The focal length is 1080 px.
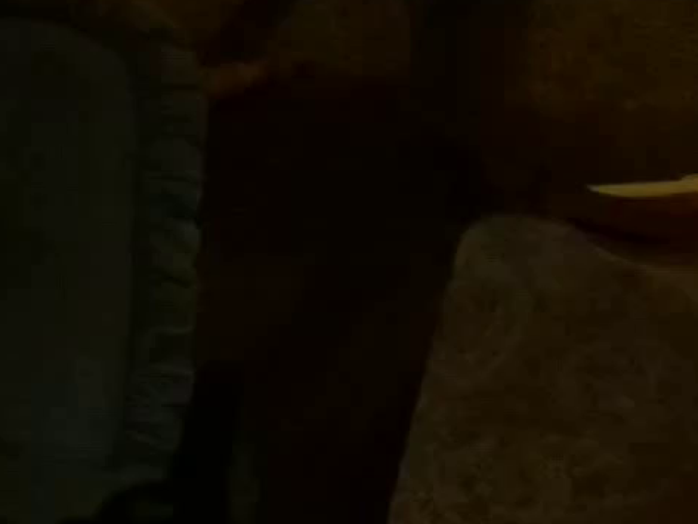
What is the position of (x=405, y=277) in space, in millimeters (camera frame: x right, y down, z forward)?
(61, 17, 1173)

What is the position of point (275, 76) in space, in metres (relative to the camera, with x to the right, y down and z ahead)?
(-0.078, -0.197, 1.147)

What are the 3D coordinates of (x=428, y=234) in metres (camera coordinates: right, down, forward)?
(0.085, -0.029, 1.164)

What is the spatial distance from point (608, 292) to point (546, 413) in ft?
0.26

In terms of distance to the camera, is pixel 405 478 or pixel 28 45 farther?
pixel 28 45

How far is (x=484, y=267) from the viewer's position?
0.61 m

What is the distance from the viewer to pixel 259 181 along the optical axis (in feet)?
3.82

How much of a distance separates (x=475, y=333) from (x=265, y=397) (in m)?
0.62

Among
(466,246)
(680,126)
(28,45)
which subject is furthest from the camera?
(680,126)

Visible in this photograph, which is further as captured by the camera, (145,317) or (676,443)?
(145,317)

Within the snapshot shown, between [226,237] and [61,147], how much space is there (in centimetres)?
44.5

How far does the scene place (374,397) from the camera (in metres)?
1.20

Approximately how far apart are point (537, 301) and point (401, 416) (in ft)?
1.98

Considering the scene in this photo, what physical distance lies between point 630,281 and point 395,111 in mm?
575

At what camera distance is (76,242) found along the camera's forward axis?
75.0cm

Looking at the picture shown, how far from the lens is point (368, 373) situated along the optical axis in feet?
3.91

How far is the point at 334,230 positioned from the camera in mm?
1170

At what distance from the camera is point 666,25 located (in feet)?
3.65

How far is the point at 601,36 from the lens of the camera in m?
1.12

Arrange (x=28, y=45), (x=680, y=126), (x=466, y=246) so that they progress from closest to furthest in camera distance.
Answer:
(x=466, y=246), (x=28, y=45), (x=680, y=126)

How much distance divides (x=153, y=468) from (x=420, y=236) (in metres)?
0.48

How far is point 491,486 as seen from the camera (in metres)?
0.63
